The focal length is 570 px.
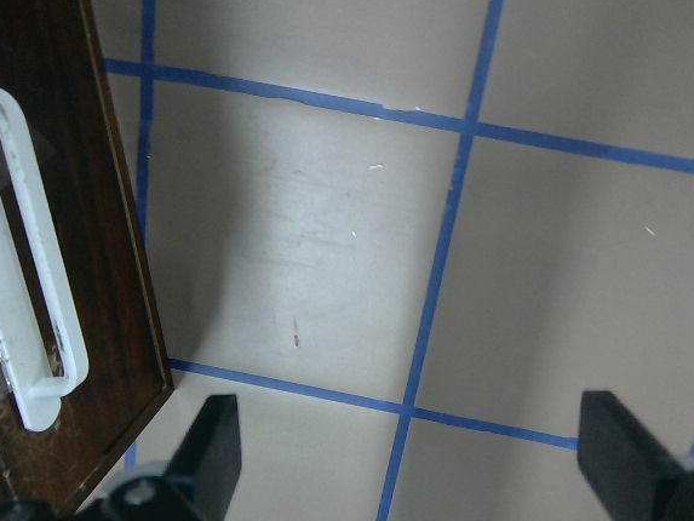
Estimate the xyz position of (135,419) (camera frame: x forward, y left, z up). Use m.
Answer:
(0.431, 0.159, -0.120)

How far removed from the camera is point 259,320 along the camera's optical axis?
1.531 ft

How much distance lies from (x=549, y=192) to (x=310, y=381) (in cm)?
24.4

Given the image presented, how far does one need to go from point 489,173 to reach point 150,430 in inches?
14.40

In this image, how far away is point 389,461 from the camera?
1.614 ft

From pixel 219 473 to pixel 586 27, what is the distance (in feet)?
1.219

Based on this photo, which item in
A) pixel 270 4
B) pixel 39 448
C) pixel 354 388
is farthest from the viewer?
pixel 354 388

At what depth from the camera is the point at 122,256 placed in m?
0.428

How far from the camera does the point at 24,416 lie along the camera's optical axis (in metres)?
0.311

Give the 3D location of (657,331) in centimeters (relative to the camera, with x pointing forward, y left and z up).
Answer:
(42.8, -23.9, -5.5)

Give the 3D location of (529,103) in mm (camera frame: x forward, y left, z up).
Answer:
(393, -128, 110)

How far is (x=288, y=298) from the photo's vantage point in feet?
1.502

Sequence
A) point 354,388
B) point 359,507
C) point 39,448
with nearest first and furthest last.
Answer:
point 39,448, point 354,388, point 359,507

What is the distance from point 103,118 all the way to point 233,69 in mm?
99

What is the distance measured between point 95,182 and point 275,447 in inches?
10.50

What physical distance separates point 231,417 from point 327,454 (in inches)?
15.11

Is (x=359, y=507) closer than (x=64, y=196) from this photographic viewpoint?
No

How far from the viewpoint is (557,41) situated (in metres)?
0.379

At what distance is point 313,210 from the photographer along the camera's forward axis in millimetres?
434

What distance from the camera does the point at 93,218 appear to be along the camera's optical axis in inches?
15.56

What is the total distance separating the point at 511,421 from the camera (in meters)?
0.466

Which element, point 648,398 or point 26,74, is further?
point 648,398
